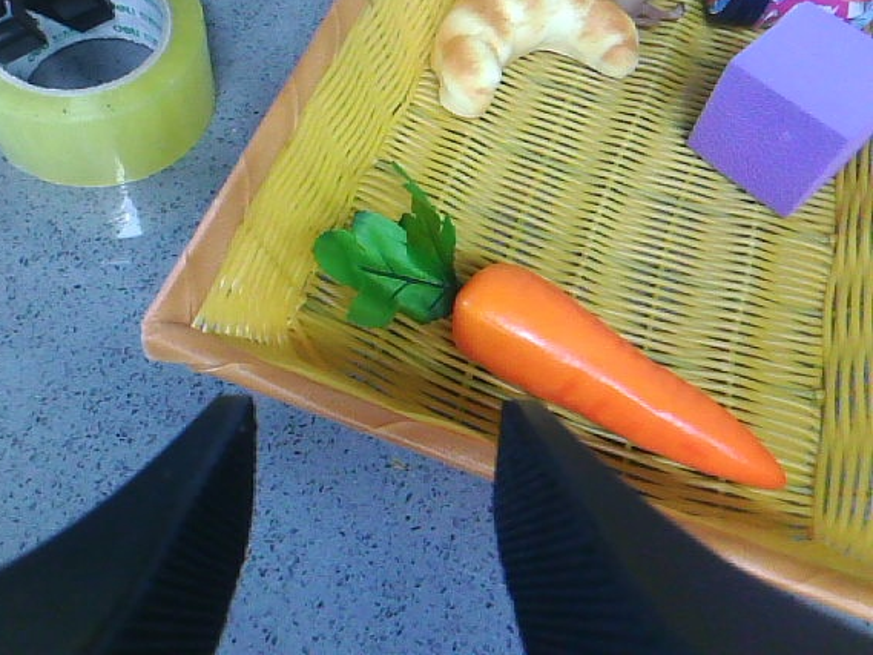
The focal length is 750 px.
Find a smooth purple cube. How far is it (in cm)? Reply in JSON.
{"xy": [786, 117], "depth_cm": 32.9}
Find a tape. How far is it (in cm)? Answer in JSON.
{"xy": [114, 132], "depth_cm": 33.2}
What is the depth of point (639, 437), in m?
0.29
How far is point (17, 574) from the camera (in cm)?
6.8
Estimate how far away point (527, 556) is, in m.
0.08
